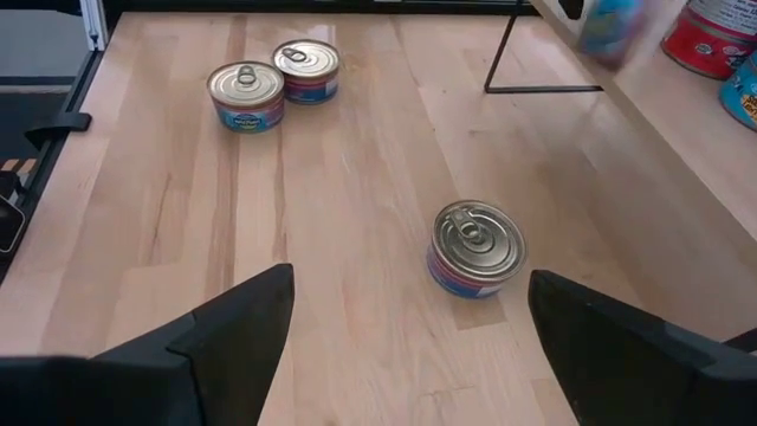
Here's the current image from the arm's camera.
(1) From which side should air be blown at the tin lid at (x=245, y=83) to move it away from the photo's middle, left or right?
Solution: right
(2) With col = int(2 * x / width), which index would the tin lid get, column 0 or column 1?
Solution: column 0
